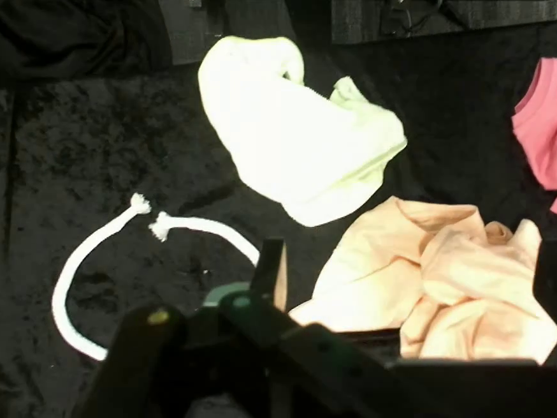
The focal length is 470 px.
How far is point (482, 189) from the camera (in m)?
0.543
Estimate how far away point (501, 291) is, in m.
0.473
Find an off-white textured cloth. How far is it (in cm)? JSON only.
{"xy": [311, 144], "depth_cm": 49.9}
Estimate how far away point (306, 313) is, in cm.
56.0
